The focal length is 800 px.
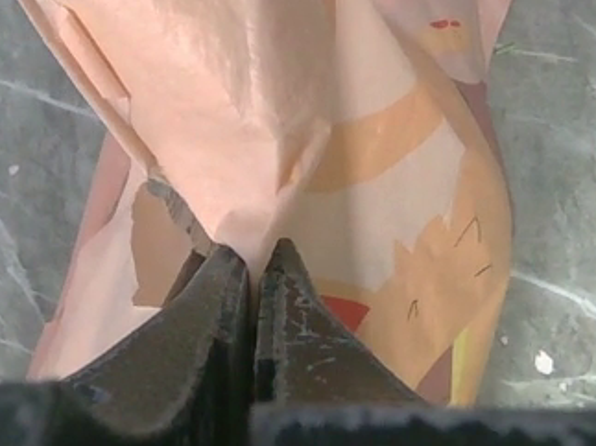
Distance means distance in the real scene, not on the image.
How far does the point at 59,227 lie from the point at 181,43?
234 mm

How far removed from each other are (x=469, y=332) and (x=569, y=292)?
3.74 inches

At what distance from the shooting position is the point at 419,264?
7.18 inches

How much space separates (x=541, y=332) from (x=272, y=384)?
0.724 feet

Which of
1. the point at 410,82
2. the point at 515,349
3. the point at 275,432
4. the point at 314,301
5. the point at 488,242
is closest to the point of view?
the point at 275,432

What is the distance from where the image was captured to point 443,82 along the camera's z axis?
0.191 metres

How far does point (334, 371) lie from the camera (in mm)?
86

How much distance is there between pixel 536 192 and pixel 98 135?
0.174 meters

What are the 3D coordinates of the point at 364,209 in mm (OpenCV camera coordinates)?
(14, -3, 168)

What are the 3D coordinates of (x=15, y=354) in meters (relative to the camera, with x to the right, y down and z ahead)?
(-0.121, 0.056, 0.347)

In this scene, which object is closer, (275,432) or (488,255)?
(275,432)

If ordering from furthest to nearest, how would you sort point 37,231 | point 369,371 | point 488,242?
point 37,231
point 488,242
point 369,371

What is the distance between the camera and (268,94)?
0.125 meters

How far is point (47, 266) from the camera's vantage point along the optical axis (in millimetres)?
339

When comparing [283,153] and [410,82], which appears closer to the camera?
[283,153]

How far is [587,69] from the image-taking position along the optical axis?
0.270 metres

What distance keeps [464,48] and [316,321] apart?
170 millimetres

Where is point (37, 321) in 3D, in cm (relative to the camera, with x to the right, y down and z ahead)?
(-11.1, 4.1, 34.3)

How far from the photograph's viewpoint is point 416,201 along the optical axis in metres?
0.176

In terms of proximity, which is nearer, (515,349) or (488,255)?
(488,255)

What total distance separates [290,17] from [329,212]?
44 mm

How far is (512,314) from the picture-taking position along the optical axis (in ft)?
0.939

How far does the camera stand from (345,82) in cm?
15.5
